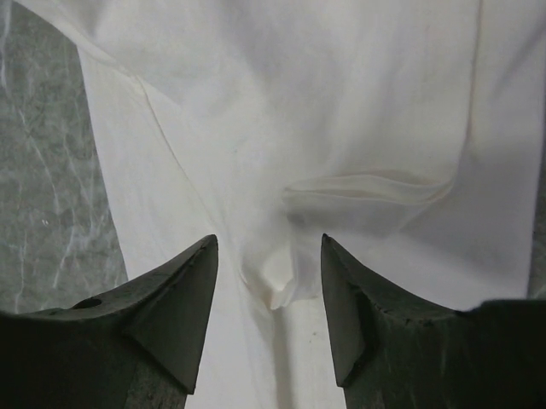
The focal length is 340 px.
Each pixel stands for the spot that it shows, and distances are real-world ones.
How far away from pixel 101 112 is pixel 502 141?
0.217m

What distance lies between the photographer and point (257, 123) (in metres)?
0.163

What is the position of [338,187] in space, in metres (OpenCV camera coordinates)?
(0.028, -0.007, 0.162)

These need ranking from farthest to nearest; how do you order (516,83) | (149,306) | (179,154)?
(179,154) → (516,83) → (149,306)

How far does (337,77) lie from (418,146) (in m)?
0.049

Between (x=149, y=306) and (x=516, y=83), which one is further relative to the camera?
(x=516, y=83)

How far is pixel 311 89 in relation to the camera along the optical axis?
156 mm

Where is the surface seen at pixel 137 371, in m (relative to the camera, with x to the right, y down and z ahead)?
(-0.029, 0.035, 0.068)

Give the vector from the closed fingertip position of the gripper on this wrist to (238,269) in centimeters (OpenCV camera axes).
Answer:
(-1.9, 2.1, 4.7)

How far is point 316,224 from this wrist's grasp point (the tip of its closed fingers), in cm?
3.3

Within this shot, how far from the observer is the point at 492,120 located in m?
0.139

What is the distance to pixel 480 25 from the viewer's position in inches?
5.19

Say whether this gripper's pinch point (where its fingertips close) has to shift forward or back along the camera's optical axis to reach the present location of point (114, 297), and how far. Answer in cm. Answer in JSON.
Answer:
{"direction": "back", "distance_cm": 6.8}

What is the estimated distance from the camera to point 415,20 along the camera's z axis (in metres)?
0.140

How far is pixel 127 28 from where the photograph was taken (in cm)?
15.0

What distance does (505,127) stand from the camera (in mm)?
138

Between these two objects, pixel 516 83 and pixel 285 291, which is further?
pixel 285 291

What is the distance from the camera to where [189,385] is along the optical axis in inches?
4.16

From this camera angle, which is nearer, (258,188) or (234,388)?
(258,188)

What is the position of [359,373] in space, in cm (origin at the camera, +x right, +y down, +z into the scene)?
(1.8, 3.8, 7.5)

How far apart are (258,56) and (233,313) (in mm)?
145

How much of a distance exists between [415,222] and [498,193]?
0.037 m

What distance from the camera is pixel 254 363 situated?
0.208 metres

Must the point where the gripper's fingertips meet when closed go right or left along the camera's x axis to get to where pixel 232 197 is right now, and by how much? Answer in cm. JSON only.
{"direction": "left", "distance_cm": 2.1}

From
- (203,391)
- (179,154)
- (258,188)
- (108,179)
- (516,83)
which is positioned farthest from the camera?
(203,391)

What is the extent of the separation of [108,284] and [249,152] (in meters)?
0.189

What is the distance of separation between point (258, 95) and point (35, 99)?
197mm
